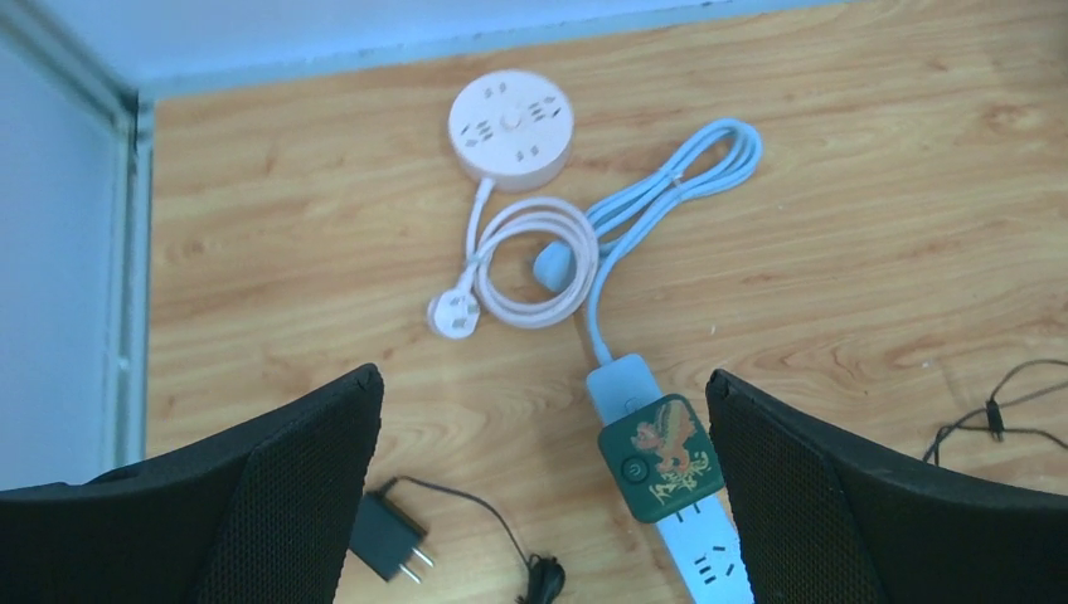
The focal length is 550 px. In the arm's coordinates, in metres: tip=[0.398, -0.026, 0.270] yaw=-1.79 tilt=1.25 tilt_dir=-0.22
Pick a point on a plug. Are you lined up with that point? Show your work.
Plug: pixel (387, 535)
Spot straight below the gripper: (546, 463)
Error right in the image ≈ -0.101 m
Error up in the image ≈ -0.049 m
Image right, in the arm's axes = (cos(yaw), sin(yaw)) = (cos(-1.79), sin(-1.79)) = (-0.217, -0.976)
Image up, in the arm's axes = (-sin(yaw), cos(yaw)) = (0.976, -0.217)
Move = error right × image right + error up × image up = -0.101 × (-0.217, -0.976) + (-0.049) × (0.976, -0.217) = (-0.026, 0.109) m
Target = tip + move = (0.398, -0.026) + (-0.026, 0.109) = (0.372, 0.083) m
Length of the move = √((-0.026)² + 0.109²) = 0.112 m
Lined up (within 0.02 m)? 0.112 ≥ 0.02, so no
